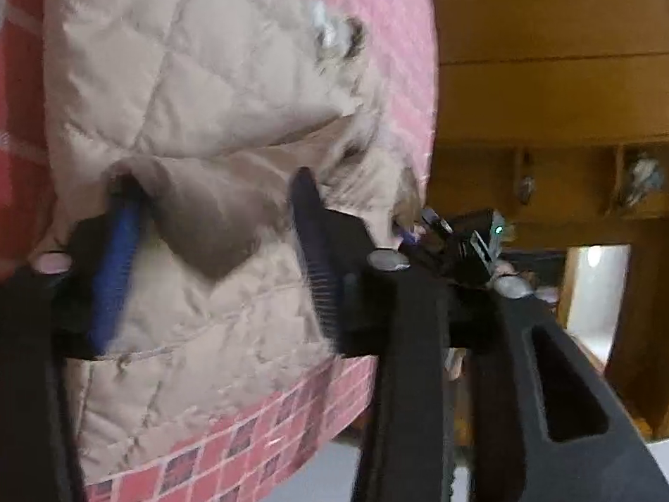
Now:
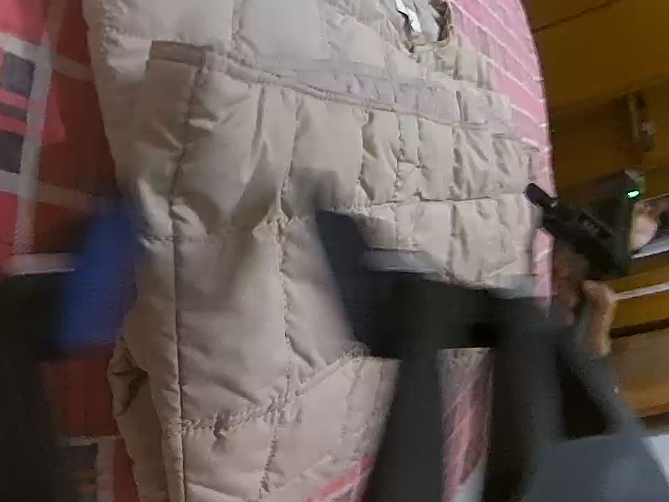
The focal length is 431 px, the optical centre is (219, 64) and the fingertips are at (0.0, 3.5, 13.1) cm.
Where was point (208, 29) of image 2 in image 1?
[153, 15]
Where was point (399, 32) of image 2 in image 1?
[313, 42]
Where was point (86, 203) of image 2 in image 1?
[13, 145]
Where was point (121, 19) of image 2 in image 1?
out of view
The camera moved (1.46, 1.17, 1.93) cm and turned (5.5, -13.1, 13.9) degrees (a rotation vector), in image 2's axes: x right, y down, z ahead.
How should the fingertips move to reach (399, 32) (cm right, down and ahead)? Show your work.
In image 1: (313, 42)
Lens distortion: too large to triangulate
Depth ≈ 31.7 cm
Right of the camera ≈ 14.2 cm
Down from the camera ≈ -2.6 cm
Offset = (right, down, depth) - fingertips = (14.2, -2.6, 31.7) - (0.0, 3.5, 13.1) = (14.2, -6.1, 18.6) cm
Would closing now pinch that exact spot? no
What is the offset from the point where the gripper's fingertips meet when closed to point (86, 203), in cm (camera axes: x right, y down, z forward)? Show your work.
In image 1: (13, 145)
Lens distortion: too large to triangulate
Depth ≈ 14.6 cm
Right of the camera ≈ -4.8 cm
Down from the camera ≈ 5.0 cm
Offset = (right, down, depth) - fingertips = (-4.8, 5.0, 14.6) - (0.0, 3.5, 13.1) = (-4.8, 1.5, 1.5) cm
Would closing now pinch that exact spot? no
